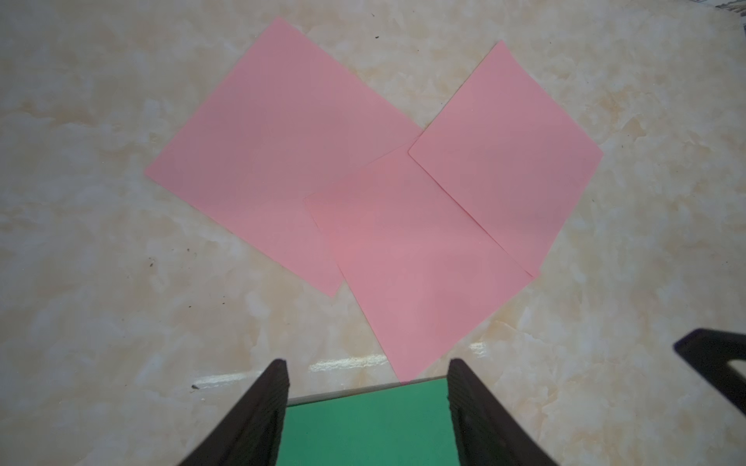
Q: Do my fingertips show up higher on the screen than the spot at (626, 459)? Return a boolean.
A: true
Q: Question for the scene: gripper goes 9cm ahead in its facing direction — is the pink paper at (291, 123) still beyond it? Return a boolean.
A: true
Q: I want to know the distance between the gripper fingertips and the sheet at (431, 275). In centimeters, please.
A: approx. 17.8cm
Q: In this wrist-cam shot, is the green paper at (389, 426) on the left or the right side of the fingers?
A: right
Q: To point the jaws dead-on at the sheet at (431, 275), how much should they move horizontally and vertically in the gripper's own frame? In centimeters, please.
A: right: 6.2cm; down: 7.1cm
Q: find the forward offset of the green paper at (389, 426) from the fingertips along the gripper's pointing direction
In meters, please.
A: approx. 0.071m
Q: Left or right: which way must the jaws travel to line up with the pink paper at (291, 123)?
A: left
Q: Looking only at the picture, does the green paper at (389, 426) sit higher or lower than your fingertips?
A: lower
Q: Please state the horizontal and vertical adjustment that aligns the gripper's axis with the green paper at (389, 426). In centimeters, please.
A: right: 1.8cm; down: 16.6cm
